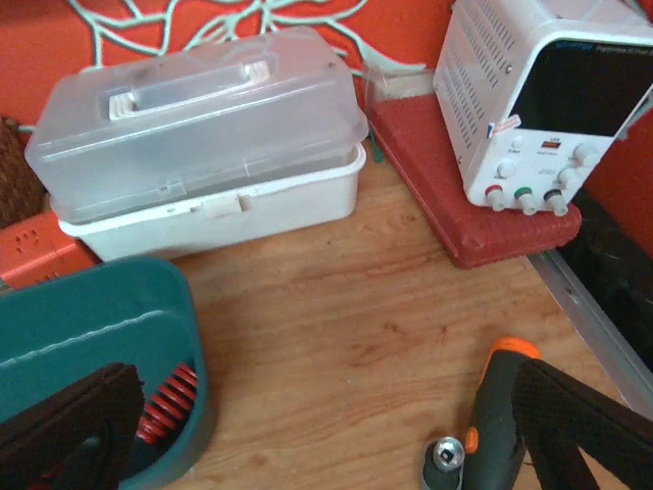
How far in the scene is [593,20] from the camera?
24.6cm

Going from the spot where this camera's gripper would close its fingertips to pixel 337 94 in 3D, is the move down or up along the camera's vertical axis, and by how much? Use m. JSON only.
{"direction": "up", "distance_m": 0.148}

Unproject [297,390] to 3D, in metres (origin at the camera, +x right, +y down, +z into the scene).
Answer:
(-0.019, 0.112, 0.299)

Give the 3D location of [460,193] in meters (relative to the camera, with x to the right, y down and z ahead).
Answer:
(0.125, -0.045, 0.359)

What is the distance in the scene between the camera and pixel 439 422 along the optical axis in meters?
0.279

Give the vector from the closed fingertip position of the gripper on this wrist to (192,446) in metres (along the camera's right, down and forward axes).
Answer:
(-0.079, 0.089, 0.140)

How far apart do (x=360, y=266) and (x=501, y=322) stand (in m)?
0.127

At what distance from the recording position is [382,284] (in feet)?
1.163

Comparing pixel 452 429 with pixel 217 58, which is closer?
pixel 452 429

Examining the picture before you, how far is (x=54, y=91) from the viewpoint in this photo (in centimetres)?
34.4

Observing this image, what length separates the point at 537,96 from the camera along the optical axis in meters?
0.264

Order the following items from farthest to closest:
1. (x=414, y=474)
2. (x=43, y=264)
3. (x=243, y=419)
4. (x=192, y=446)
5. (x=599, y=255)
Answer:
1. (x=599, y=255)
2. (x=43, y=264)
3. (x=243, y=419)
4. (x=414, y=474)
5. (x=192, y=446)

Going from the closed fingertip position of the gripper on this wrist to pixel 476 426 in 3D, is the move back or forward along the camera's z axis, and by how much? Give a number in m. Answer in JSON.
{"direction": "forward", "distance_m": 0.155}

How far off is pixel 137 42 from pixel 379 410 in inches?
16.55

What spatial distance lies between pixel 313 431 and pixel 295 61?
0.935 feet

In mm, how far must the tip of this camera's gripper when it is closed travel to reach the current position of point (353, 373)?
222

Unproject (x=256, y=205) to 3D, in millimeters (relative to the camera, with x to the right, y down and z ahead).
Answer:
(-59, -33, 351)

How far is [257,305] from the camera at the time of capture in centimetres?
34.8

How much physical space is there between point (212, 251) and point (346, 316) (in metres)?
0.149

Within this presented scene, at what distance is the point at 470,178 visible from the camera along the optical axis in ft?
1.078

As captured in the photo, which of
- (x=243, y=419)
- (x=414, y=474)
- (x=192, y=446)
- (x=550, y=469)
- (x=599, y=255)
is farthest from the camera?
(x=599, y=255)

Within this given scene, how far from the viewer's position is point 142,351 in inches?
12.67

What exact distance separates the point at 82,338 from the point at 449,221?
330mm

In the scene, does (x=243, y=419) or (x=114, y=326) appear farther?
(x=114, y=326)

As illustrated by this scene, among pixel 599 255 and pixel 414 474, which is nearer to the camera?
pixel 414 474

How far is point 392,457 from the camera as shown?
267 millimetres

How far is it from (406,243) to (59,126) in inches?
12.07
